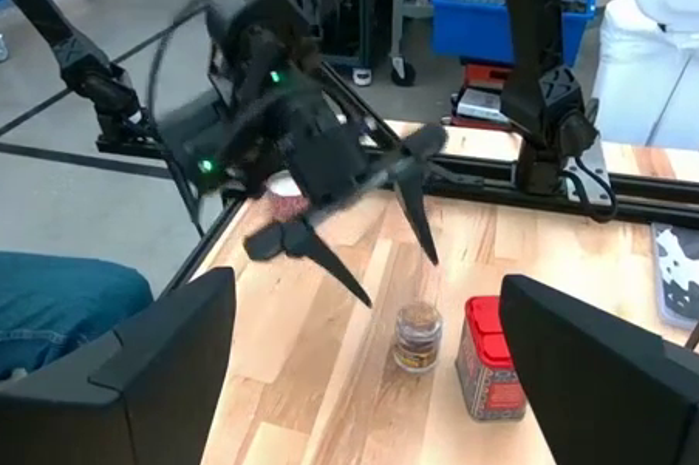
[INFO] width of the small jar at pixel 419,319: 36 mm
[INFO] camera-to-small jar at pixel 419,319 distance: 417 mm
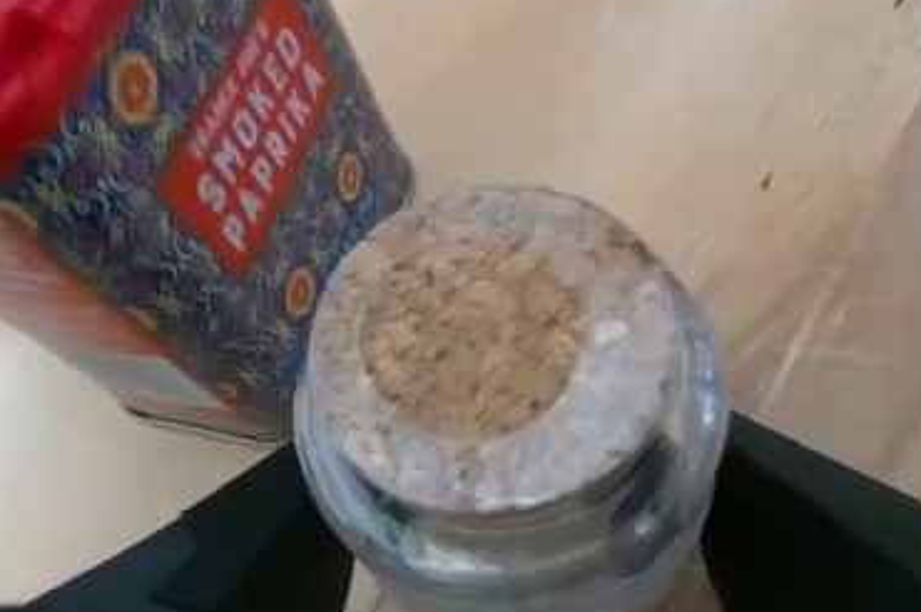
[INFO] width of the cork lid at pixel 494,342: 33 mm
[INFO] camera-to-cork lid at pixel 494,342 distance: 71 mm
